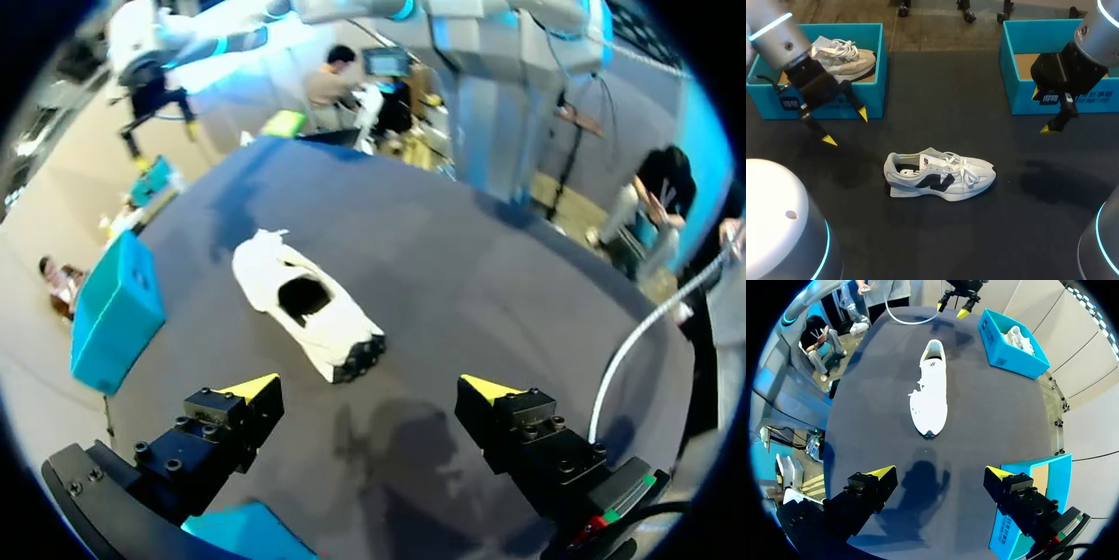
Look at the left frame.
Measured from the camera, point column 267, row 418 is 8 centimeters away.
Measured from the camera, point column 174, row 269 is 48 centimeters away.
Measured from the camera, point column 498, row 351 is 27 centimeters away.
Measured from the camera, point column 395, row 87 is 184 centimeters away.
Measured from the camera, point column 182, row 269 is 47 centimeters away.
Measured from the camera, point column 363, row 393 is 28 centimeters away.
